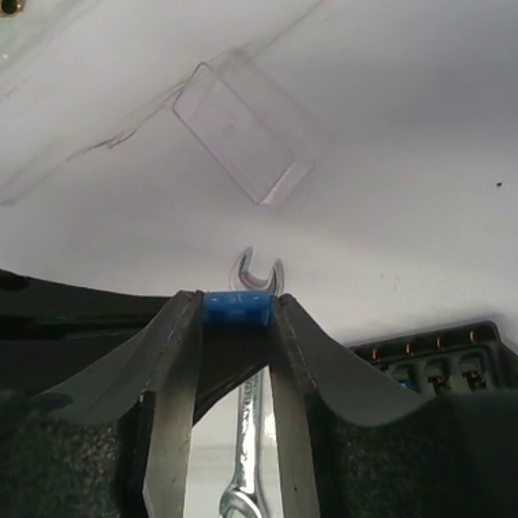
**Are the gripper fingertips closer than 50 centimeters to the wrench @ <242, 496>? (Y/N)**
Y

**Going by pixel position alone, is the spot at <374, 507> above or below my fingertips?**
below

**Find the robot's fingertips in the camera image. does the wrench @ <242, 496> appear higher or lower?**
lower

